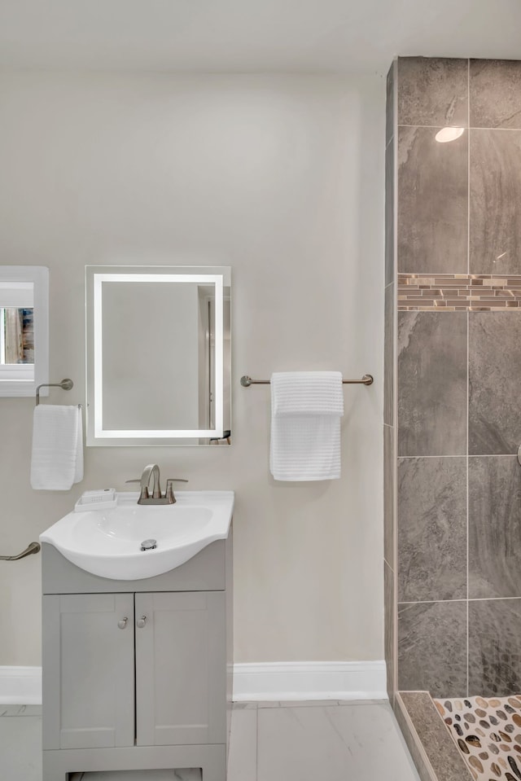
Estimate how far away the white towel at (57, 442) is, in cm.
167.3
